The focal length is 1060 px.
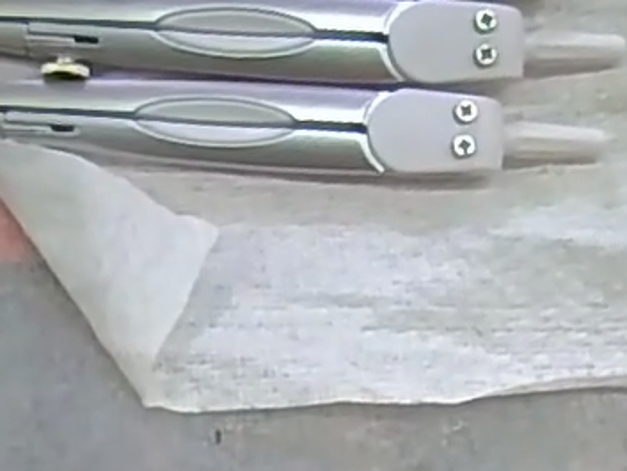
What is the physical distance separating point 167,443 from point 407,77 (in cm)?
7.3

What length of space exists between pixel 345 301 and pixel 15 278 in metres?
0.06

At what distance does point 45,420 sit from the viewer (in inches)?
6.39

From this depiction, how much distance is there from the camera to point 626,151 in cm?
19.3

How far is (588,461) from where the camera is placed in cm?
18.1

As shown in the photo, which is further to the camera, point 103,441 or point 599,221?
point 599,221

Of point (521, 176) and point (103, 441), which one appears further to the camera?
point (521, 176)

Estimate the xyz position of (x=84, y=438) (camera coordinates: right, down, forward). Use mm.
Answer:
(-34, 30, 160)

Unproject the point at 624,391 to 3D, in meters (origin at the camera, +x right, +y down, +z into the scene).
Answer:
(0.054, 0.027, 0.186)

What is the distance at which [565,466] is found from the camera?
0.18m

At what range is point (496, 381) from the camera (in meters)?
0.17

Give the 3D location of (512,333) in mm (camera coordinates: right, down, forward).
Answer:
(34, 17, 181)

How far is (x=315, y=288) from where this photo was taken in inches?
6.99

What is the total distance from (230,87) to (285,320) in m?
0.04

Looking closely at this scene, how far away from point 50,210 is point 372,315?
0.180ft

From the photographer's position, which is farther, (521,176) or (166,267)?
(521,176)

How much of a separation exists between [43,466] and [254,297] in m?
0.04

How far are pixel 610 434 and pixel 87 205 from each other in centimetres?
9.6

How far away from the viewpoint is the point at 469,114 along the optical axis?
7.11 inches

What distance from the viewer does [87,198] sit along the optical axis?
0.561 ft

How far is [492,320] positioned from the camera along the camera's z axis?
18.0 cm
